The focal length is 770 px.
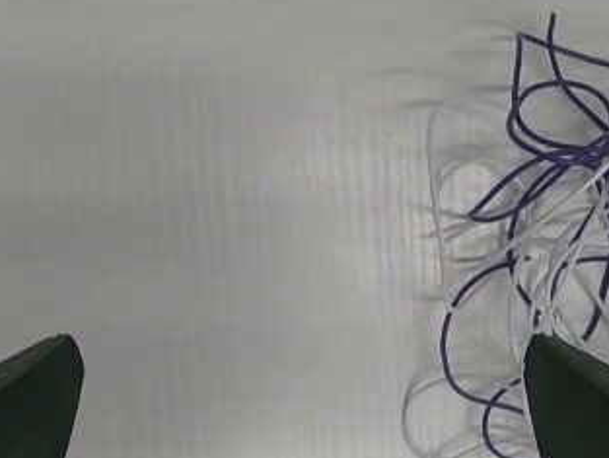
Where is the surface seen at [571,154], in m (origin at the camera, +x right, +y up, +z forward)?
(0.094, 0.026, 0.270)

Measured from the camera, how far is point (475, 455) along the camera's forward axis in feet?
0.903

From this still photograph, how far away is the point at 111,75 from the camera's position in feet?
0.850

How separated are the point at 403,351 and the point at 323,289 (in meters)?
0.037

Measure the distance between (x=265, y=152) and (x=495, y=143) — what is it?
8.0 cm

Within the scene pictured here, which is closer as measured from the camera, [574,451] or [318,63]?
[574,451]

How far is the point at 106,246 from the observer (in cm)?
26.2

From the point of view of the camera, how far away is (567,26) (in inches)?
10.56

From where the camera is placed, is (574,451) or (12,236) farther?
(12,236)

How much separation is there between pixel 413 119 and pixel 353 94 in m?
0.023

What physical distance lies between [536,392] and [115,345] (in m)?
0.164

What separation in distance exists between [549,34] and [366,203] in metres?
0.084

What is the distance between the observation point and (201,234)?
264mm

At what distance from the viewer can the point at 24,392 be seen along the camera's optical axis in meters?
0.121

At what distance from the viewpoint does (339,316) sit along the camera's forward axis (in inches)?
10.57

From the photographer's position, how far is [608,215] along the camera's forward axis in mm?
273

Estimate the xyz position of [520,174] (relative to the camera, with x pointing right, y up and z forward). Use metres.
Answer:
(0.076, 0.019, 0.270)

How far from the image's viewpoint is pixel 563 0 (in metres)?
0.268

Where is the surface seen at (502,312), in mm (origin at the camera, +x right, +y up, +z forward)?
(71, -30, 272)
